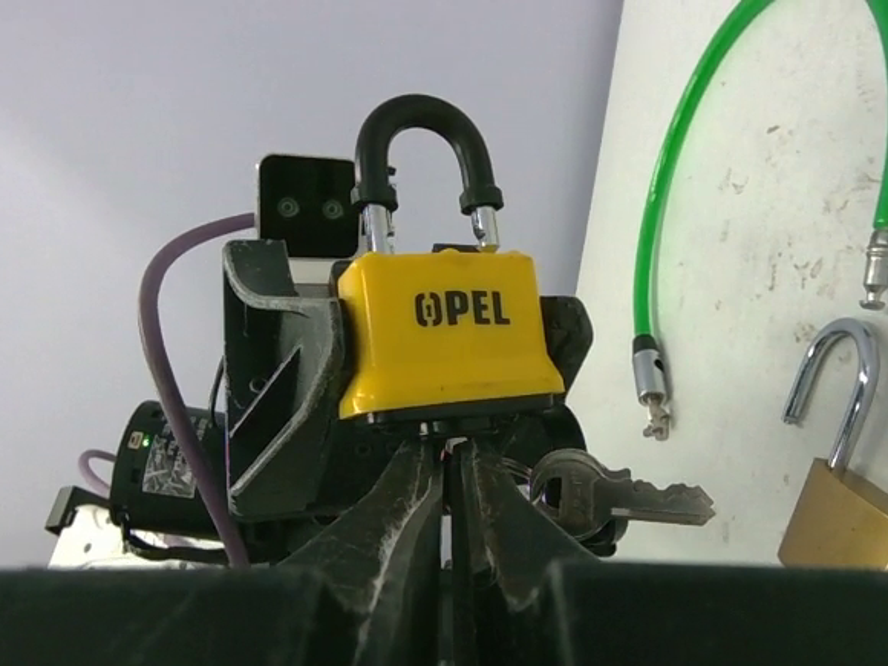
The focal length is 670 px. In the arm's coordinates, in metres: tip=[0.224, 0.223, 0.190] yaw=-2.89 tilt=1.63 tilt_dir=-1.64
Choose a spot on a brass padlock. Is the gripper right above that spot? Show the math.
Brass padlock: pixel (855, 528)
Spot straight below the gripper: (447, 447)
Gap right in the image ≈ -0.066 m, after correcting for the viewing angle (in raw pixels, the point is right of the landing spot)
Gap up in the image ≈ 0.069 m, after correcting for the viewing angle (in raw pixels, the point is below the landing spot)
Image right, in the arm's axes = (cos(yaw), sin(yaw)) = (cos(-2.89), sin(-2.89)) = (-0.969, -0.249)
Image up, in the arm's axes = (-sin(yaw), cos(yaw)) = (0.249, -0.969)
Move = gap right · image right + gap up · image up = -0.066 · (-0.969, -0.249) + 0.069 · (0.249, -0.969) = (0.081, -0.050) m
Target = tip + move = (0.224, 0.223) + (0.081, -0.050) = (0.305, 0.173) m
Distance to move = √(0.081² + (-0.050)²) = 0.095 m
Lined up (within 0.02 m)? 0.095 ≥ 0.02, so no
